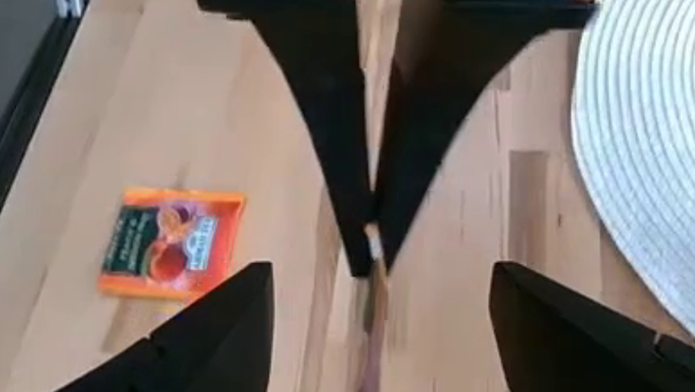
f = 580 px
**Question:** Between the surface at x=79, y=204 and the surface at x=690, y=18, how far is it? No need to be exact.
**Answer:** 38 cm.

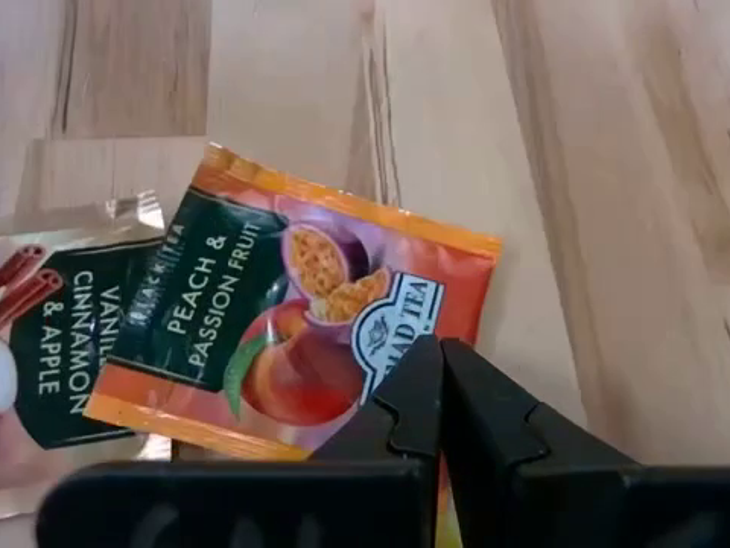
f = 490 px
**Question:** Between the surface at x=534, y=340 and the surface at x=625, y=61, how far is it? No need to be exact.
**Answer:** 10 cm.

